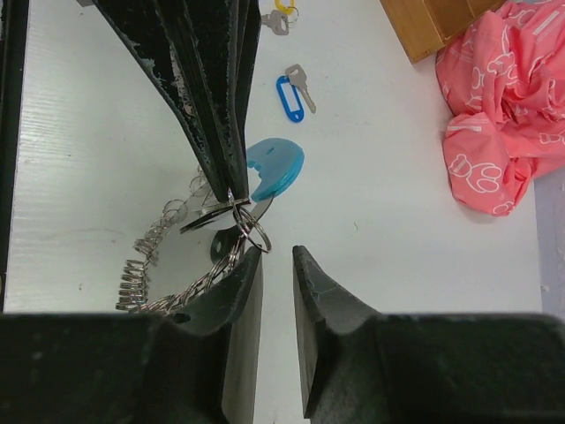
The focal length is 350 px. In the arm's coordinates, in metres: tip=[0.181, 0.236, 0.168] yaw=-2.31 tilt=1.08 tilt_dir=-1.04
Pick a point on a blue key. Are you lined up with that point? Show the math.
Blue key: at (290, 95)
Where the gripper would land, going straight down: (186, 252)
Error right in the picture ≈ 0.099 m
Error up in the picture ≈ 0.158 m
Picture right, in the arm's axes = (cos(yaw), sin(yaw)) = (cos(-2.31), sin(-2.31)) = (-0.674, -0.739)
Picture up, in the arm's axes = (-sin(yaw), cos(yaw)) = (0.739, -0.674)
Move = error right · picture right + error up · picture up = 0.099 · (-0.674, -0.739) + 0.158 · (0.739, -0.674) = (0.050, -0.180) m
New position = tip + move = (0.181, 0.236) + (0.050, -0.180) = (0.231, 0.056) m
Distance to move = √(0.050² + (-0.180)²) = 0.187 m
Lined up (within 0.02 m)? 0.187 ≥ 0.02, so no
